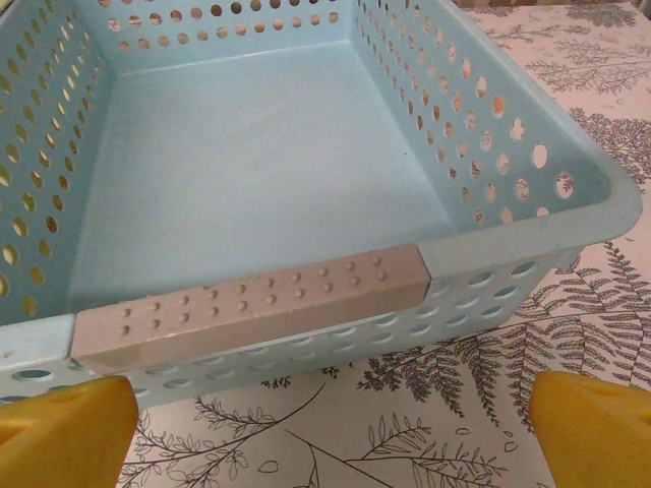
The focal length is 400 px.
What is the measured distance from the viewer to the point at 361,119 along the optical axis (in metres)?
0.26

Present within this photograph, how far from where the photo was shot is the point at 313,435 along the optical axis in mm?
147

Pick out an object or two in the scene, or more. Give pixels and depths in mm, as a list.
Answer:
- blue basket (255, 194): 224 mm

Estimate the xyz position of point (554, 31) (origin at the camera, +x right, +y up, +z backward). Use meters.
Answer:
(0.195, 0.183, -0.338)

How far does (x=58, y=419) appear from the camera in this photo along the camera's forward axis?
7.1cm

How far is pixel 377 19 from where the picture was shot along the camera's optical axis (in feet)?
0.88

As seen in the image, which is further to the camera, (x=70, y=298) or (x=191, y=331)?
(x=70, y=298)

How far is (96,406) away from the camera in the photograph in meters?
0.08

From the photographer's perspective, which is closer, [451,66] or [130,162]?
[451,66]

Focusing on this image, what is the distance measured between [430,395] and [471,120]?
0.12 meters

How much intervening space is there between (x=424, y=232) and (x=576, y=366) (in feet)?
0.29

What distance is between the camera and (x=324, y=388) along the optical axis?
0.517ft

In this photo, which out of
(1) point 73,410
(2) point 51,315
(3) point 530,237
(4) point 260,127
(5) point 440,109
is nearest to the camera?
(1) point 73,410

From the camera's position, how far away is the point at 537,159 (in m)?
0.15

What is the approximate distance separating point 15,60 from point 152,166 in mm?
79

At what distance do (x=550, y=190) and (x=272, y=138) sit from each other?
16.9 cm

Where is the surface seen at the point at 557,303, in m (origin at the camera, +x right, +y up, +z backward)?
(0.103, -0.027, -0.177)

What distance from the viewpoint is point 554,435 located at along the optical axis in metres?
0.09
